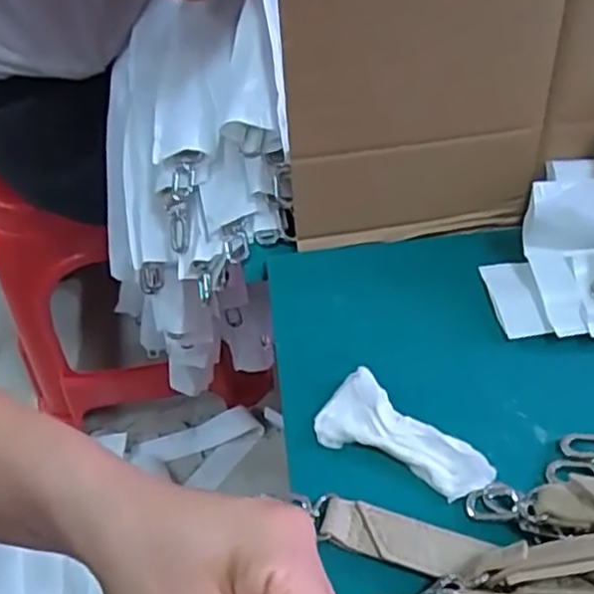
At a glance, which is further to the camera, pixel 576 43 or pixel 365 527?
pixel 576 43

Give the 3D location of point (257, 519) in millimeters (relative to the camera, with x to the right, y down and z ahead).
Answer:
(-14, 76, 241)

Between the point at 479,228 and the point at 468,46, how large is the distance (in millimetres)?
134

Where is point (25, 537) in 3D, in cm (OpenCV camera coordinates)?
(-11.4, 10.1, 29.7)

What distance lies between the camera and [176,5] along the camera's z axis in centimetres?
57.9

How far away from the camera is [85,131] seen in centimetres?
69.1

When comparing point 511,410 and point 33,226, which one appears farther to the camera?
point 33,226

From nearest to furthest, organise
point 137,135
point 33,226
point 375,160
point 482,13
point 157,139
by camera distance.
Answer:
point 482,13 → point 375,160 → point 157,139 → point 137,135 → point 33,226

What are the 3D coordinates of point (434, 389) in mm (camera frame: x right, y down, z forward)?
(82, 56, 422)

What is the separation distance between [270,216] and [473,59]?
175 millimetres

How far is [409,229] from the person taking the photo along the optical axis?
1.612 feet

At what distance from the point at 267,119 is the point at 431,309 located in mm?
169

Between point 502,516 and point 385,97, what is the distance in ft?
0.813

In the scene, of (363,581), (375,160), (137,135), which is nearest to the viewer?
(363,581)

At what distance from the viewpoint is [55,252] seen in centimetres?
94.6

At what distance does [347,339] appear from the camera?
43.9 centimetres

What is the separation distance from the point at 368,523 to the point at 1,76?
614 mm

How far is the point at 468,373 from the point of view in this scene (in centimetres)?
42.4

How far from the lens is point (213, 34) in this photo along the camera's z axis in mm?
552

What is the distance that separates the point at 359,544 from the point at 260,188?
0.255m

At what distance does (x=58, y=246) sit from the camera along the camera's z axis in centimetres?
93.8

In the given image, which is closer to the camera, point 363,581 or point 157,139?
point 363,581

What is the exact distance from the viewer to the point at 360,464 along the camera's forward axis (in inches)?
15.40
